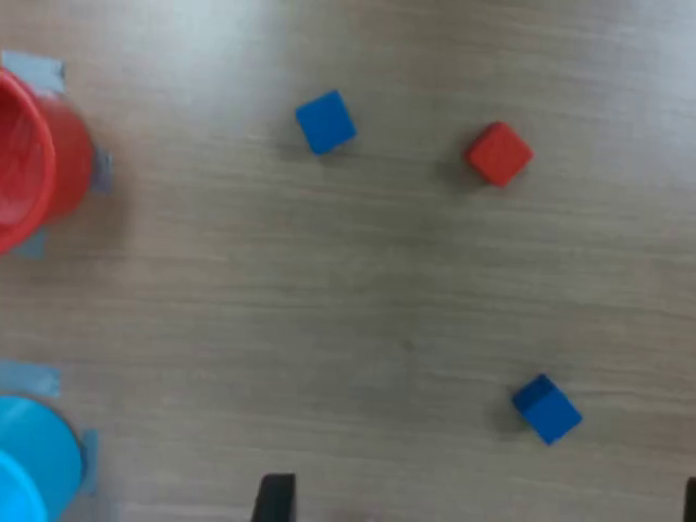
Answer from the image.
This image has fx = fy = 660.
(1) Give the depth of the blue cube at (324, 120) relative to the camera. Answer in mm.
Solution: 347 mm or so.
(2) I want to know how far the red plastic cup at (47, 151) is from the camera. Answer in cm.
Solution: I'd estimate 29.6 cm.
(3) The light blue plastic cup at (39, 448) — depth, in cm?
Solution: Maybe 35.2 cm.
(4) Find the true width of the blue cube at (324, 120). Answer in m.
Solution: I'd put it at 0.025 m.
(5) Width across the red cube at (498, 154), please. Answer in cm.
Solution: It's about 2.7 cm across.
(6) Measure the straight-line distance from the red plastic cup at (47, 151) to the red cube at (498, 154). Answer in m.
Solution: The distance is about 0.220 m.
